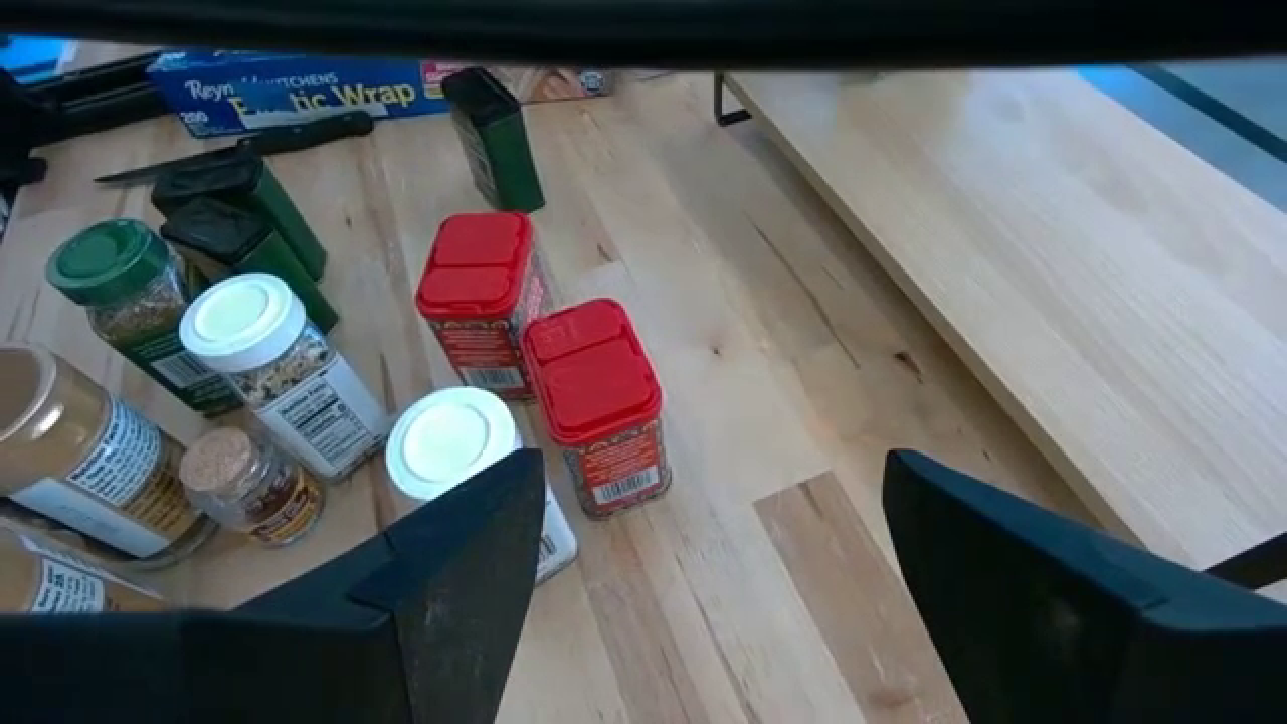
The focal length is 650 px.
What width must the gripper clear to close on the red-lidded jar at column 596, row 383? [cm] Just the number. 4.7
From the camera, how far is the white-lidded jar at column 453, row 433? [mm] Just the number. 222
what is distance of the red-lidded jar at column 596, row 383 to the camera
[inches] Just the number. 10.3
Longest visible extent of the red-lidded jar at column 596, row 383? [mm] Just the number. 94
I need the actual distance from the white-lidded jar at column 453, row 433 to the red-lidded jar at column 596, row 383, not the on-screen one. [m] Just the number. 0.062
